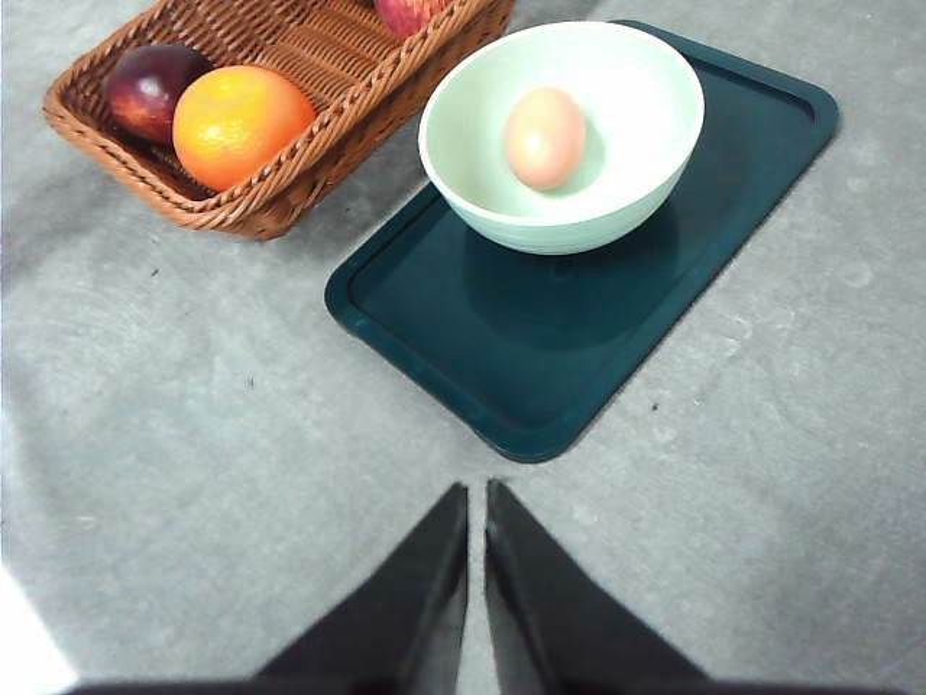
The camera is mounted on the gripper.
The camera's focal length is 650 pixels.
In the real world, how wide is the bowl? 134 mm
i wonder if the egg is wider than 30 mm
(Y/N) Y
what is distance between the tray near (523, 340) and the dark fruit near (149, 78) 264 mm
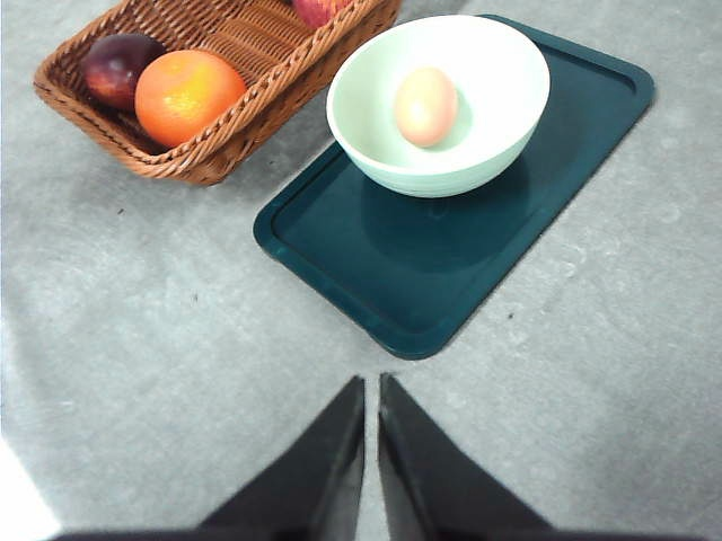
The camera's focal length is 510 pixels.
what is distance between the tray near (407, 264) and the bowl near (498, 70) 143 mm
